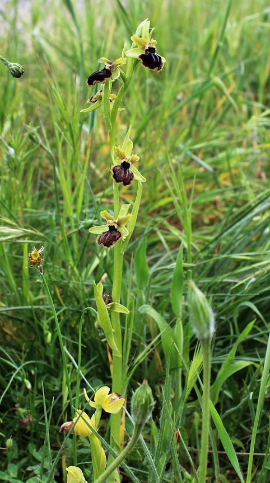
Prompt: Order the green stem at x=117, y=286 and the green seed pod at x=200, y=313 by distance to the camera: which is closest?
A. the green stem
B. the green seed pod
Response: B

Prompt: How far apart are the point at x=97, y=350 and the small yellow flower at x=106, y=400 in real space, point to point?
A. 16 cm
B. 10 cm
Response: B

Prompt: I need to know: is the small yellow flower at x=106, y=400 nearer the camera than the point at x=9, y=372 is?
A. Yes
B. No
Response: A

